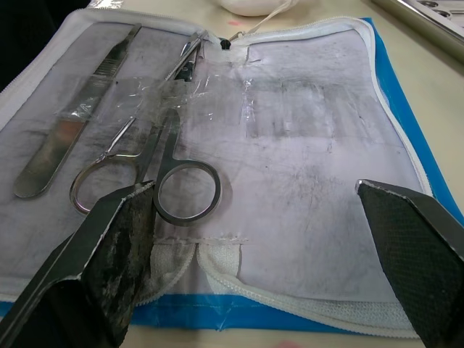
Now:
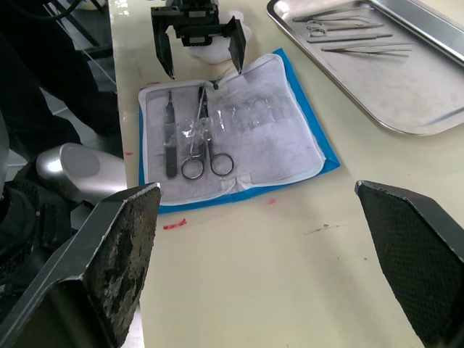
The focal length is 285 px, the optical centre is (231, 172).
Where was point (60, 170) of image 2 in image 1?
out of view
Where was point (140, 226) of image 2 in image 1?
on the gripper
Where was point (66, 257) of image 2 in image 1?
on the gripper
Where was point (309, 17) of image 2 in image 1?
out of view
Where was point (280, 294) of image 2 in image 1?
out of view
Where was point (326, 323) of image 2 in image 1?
out of view
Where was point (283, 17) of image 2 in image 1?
out of view
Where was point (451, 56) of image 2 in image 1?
out of view
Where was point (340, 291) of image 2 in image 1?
out of view
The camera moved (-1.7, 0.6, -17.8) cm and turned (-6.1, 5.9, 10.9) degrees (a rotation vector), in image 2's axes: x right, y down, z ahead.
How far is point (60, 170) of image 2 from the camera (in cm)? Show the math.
In image 1: out of view, so can't triangulate
Estimated depth: about 41.1 cm
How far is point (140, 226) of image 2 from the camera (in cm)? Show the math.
In image 1: it moves with the camera, so can't triangulate
Estimated depth: about 8.1 cm
